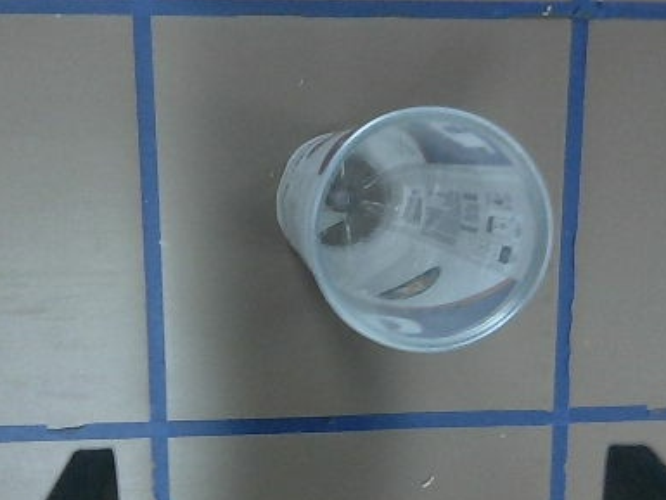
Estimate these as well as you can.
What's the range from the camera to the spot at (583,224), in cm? Approximately 47.5 centimeters.
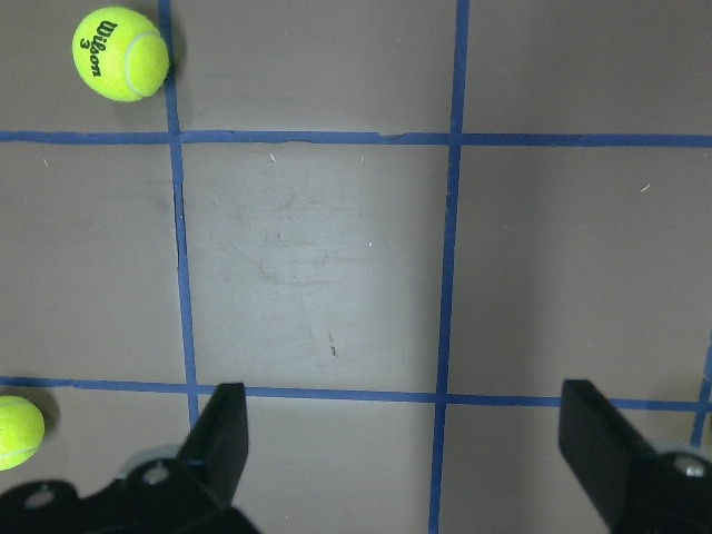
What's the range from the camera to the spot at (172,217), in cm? Approximately 46.0 centimeters.
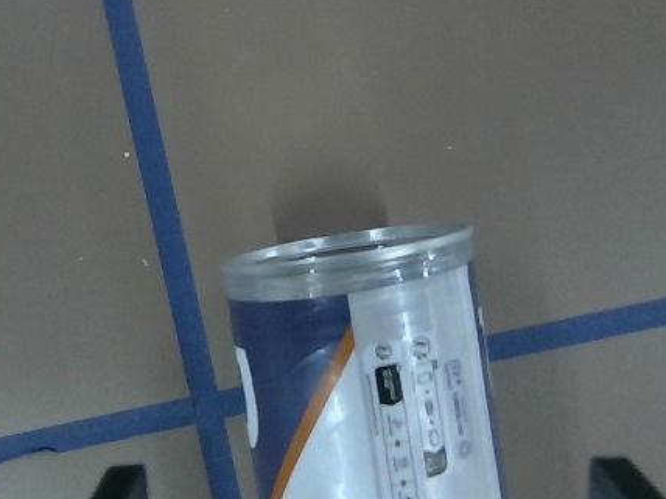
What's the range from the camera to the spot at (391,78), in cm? Approximately 25.4 centimeters.
